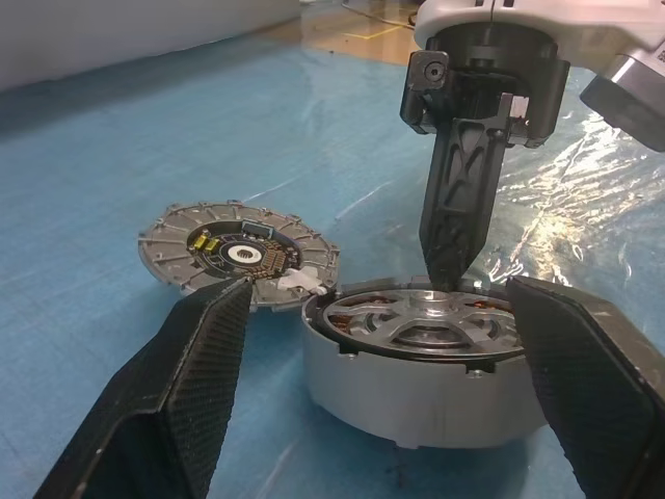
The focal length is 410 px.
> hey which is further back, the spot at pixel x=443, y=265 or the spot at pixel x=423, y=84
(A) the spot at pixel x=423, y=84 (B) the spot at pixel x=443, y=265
B
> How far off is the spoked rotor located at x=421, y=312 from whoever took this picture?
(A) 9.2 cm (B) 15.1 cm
B
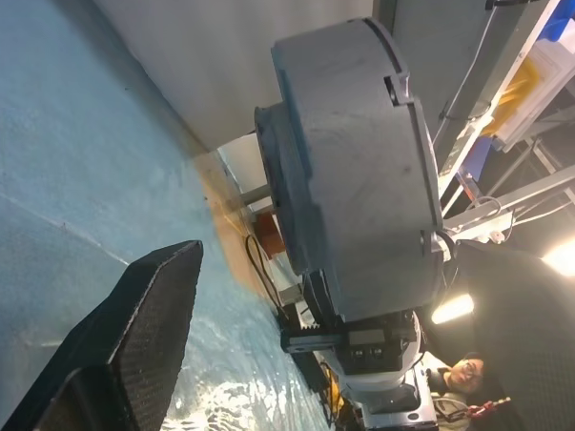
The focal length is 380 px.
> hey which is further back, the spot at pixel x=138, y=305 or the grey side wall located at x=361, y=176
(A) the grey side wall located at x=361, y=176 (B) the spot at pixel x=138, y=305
A
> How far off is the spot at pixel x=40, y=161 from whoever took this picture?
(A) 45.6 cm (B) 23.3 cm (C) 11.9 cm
B
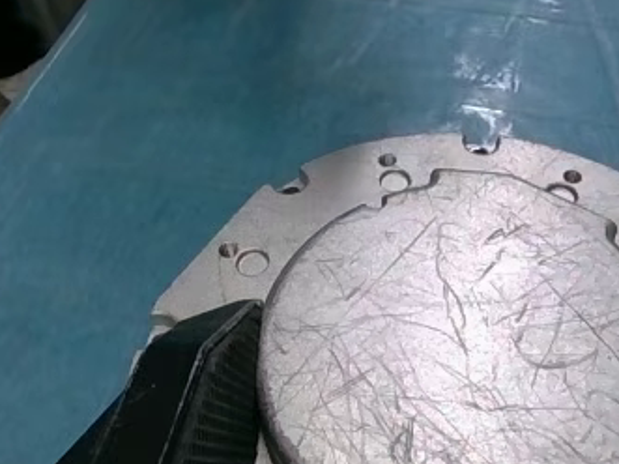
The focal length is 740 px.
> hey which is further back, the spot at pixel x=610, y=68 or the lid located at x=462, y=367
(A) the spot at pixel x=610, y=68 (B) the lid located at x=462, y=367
A
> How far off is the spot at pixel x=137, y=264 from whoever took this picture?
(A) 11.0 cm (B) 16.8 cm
B
